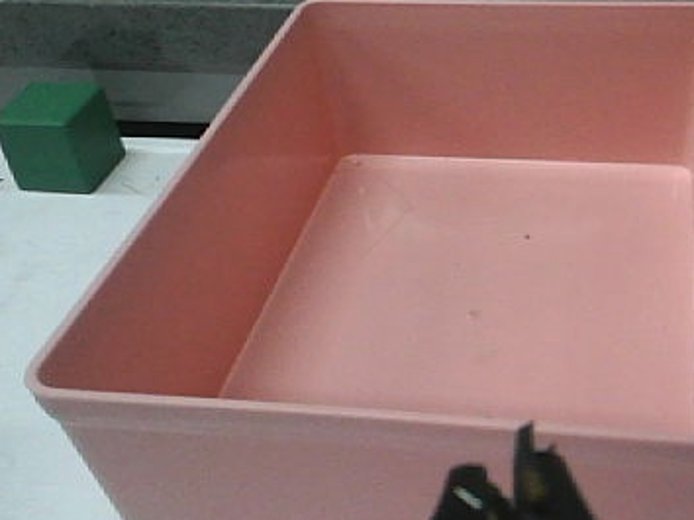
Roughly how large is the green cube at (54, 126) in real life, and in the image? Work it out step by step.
Physical size ≈ 7.5 cm
Edge pixels: (37, 83), (83, 194)
Size in the image = √((83 - 37)² + (194 - 83)²) = 120 px
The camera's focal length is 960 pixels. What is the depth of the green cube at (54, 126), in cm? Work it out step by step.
Distance = focal length · physical size / size in the image = 960 · 7.5 / 120 = 60.0 cm
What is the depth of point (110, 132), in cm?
60.8
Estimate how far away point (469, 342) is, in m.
0.468
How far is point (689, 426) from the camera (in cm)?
42.0
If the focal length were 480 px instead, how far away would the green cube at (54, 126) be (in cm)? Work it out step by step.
Distance = focal length · physical size / size in the image = 480 · 7.5 / 120 = 30.0 cm
